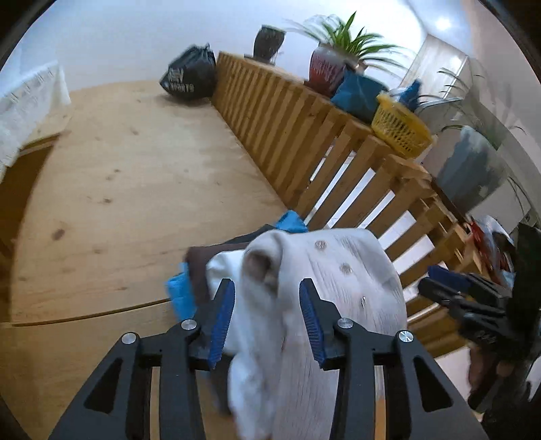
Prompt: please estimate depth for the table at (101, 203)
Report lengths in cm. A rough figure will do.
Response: Approximately 33 cm

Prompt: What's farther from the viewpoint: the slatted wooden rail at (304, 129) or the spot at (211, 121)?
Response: The spot at (211, 121)

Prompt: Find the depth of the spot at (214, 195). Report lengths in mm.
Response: Approximately 455 mm

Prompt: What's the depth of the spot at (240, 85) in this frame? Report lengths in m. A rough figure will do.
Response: Approximately 0.59 m

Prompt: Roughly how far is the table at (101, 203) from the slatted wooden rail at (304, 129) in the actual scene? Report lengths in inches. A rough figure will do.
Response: Approximately 19 in

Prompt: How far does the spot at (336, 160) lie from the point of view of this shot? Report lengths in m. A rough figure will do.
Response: Approximately 0.38 m

